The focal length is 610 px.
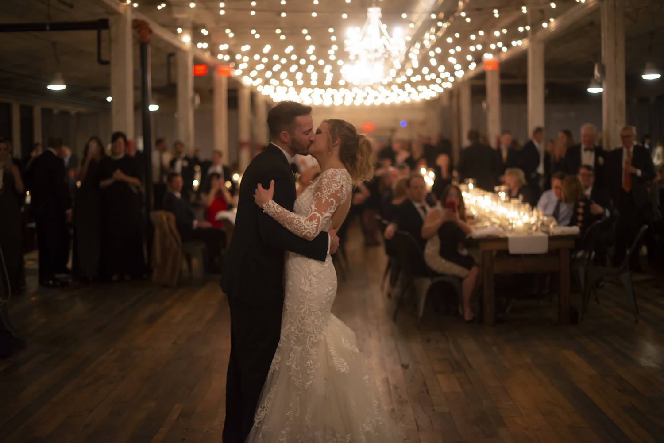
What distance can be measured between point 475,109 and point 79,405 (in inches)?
709

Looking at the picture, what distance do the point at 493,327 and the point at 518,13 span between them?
25.0ft

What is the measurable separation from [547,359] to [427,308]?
5.32 ft

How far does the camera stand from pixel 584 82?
1827cm

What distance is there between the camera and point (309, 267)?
250 centimetres

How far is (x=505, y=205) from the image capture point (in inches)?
231

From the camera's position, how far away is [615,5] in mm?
7234

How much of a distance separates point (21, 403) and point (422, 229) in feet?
10.2

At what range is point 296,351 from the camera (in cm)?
248

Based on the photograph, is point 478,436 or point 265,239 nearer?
point 265,239

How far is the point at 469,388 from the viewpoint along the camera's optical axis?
349 centimetres

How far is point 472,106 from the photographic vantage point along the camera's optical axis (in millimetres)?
19672

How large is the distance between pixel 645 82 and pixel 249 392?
686 inches

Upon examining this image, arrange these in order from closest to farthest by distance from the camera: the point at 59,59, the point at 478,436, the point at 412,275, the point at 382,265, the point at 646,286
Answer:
the point at 478,436
the point at 412,275
the point at 646,286
the point at 382,265
the point at 59,59

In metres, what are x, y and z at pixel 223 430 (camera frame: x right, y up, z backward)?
(-0.47, -0.90, -2.63)

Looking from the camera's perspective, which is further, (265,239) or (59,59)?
(59,59)

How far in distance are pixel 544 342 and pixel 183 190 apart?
24.8 feet

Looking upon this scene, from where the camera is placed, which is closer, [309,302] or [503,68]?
[309,302]

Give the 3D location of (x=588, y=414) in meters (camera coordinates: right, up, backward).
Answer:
(1.30, -0.97, -3.08)

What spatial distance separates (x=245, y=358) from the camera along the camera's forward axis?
250 centimetres

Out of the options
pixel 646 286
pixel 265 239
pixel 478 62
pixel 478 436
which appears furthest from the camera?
pixel 478 62

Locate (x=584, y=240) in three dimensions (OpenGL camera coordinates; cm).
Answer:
(209, -15, -507)

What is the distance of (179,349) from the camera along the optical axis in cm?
429
